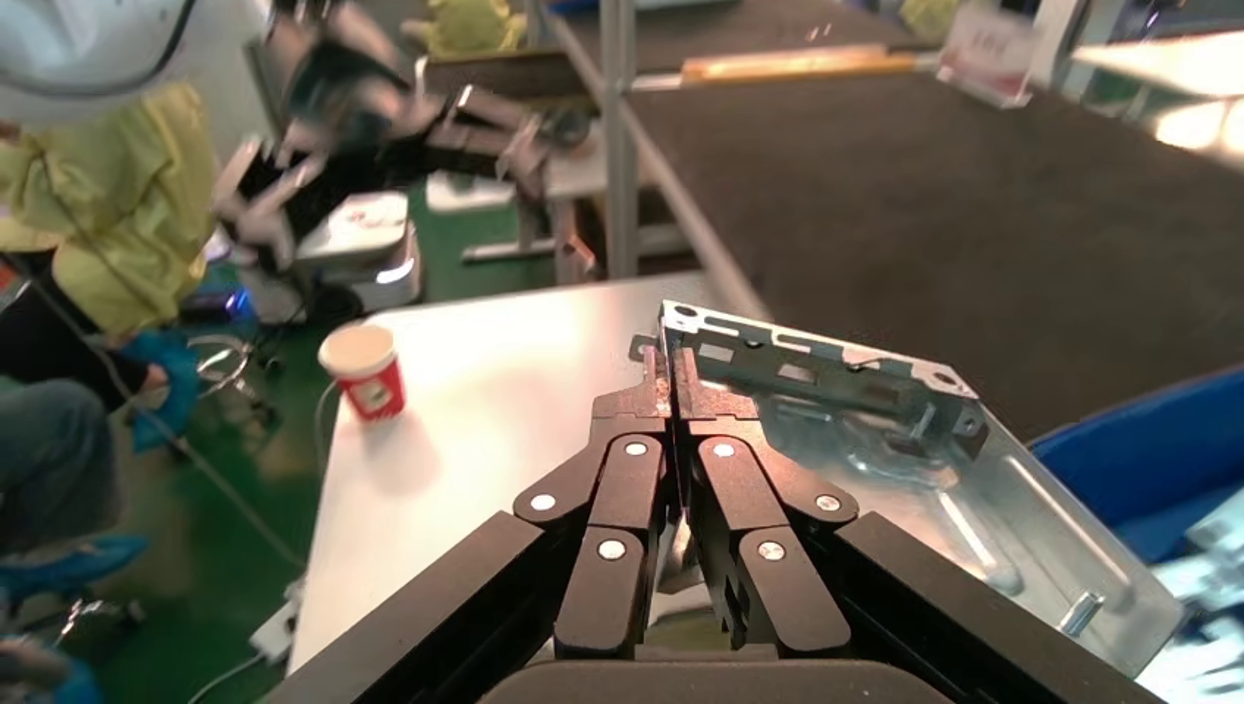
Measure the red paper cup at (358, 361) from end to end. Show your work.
Real size ≈ 10.4 cm
Edge pixels: (351, 326), (371, 419)
Size in pixels = √((371 − 351)² + (419 − 326)²) = 95 px
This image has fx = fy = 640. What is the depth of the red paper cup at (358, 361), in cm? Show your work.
Depth = focal length × real size / size in pixels = 640 × 10.4 / 95 = 70.1 cm
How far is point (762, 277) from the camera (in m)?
0.540
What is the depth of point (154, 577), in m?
1.389
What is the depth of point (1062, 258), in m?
0.546
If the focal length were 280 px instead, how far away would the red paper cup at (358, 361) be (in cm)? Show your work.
Depth = focal length × real size / size in pixels = 280 × 10.4 / 95 = 30.7 cm
